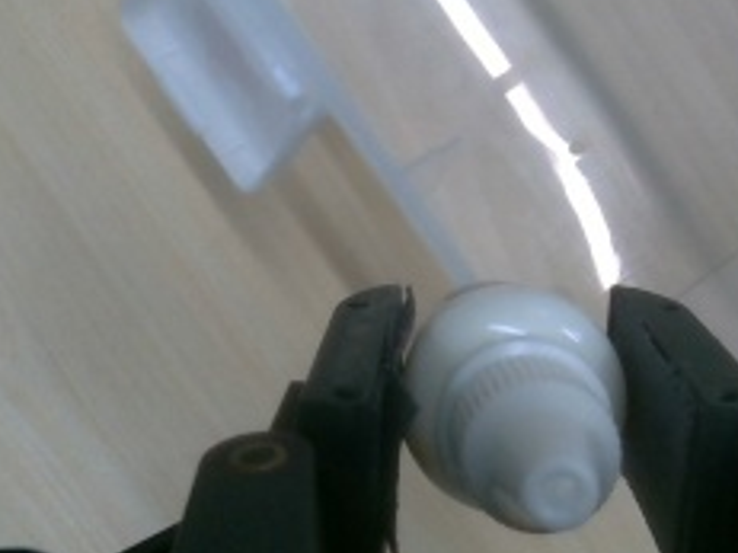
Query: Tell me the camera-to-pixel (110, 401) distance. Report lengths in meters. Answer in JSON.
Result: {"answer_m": 0.27}
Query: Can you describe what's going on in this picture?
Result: A gripper is holding a small, pale bottle with a ridged cap, seen from above. Below it is a light surface with a wood-like grain, where a blurry clear or translucent plastic-looking object catches bright streaks of light.
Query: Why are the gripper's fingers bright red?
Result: They aren't red; they're black.
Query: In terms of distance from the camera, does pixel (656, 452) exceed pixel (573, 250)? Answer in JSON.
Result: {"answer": false}
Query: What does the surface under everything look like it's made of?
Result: Light wood, or a wood-look material.
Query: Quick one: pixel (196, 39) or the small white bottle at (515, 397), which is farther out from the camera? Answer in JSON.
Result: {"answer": "pixel (196, 39)"}
